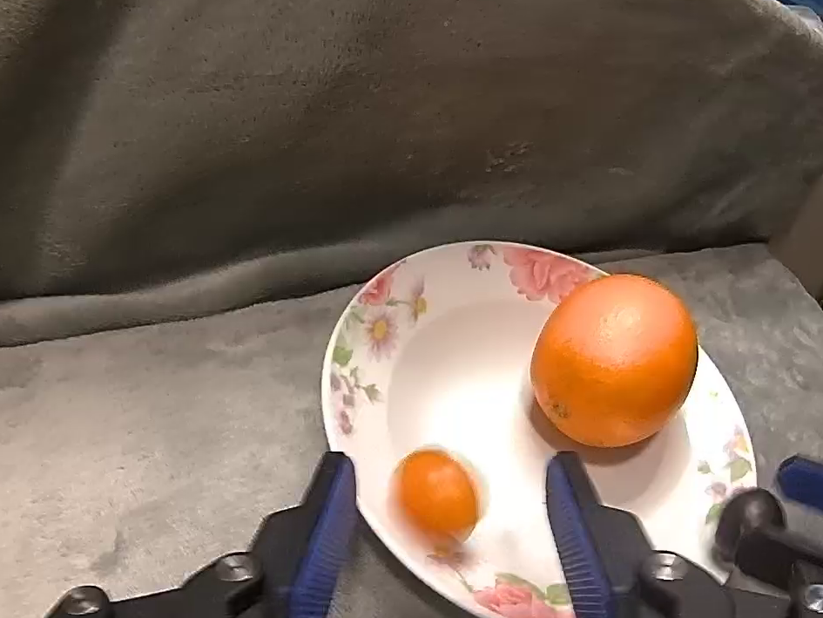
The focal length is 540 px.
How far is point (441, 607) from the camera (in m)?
0.157
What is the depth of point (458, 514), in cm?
13.9
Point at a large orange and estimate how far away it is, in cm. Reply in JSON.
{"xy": [615, 359], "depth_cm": 17.8}
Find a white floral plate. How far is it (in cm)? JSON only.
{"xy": [445, 350], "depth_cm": 21.9}
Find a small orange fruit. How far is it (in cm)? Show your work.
Position in the image: (438, 496)
Edges: (394, 493), (477, 493)
Size in pixels = 477 - 394 = 83 px
Real size ≈ 2.3 cm
Distance = focal length · real size / size in pixels = 540 · 2.3 / 83 = 15.0 cm
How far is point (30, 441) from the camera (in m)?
0.147
